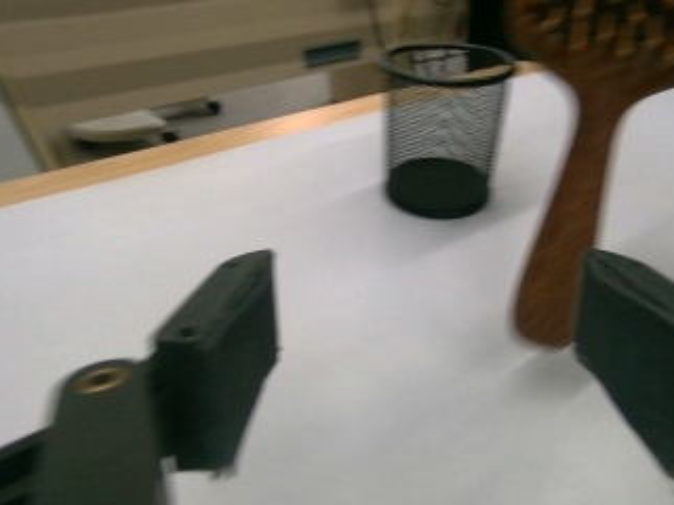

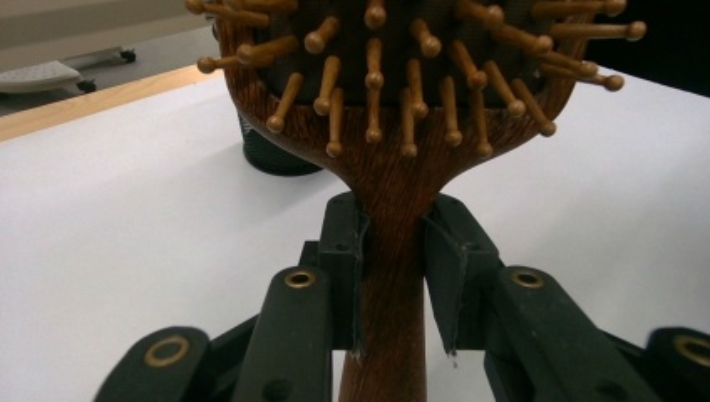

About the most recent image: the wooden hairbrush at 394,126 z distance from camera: 0.08 m
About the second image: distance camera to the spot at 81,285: 0.21 m
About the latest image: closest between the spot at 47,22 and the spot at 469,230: The spot at 469,230
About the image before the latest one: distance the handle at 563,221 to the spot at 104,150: 1.98 m
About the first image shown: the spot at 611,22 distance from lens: 0.15 m
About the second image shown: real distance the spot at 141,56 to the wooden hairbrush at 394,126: 2.19 m
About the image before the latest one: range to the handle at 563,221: 0.18 m
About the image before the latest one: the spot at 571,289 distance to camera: 0.18 m
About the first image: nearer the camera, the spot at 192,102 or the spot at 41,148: The spot at 41,148
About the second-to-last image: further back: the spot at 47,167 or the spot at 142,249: The spot at 47,167
